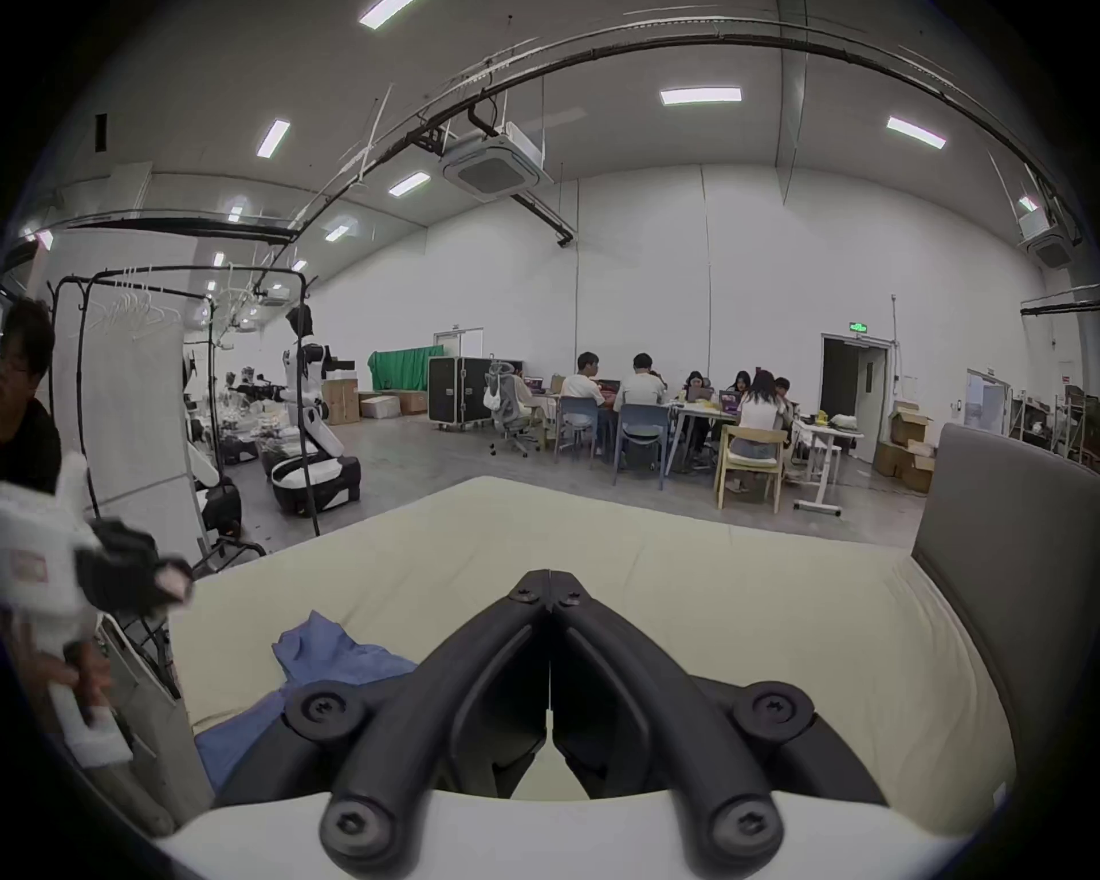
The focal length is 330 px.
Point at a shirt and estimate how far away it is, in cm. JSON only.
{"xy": [643, 386], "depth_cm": 296.3}
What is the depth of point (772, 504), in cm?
258.5
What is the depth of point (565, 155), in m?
4.79
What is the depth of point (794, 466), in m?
3.68
